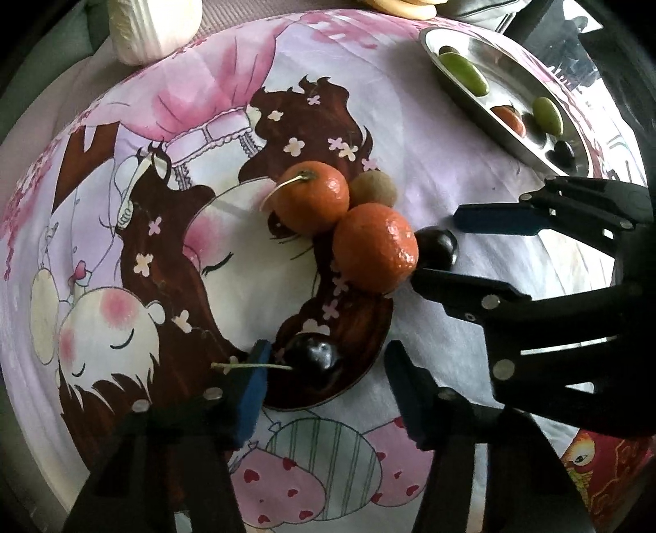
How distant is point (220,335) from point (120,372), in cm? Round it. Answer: 7 centimetres
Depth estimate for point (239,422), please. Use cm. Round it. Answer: 7 centimetres
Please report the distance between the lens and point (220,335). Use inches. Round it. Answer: 5 inches
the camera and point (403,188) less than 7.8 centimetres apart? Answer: No
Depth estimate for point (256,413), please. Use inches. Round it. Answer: 3 inches
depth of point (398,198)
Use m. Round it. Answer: 0.14 metres
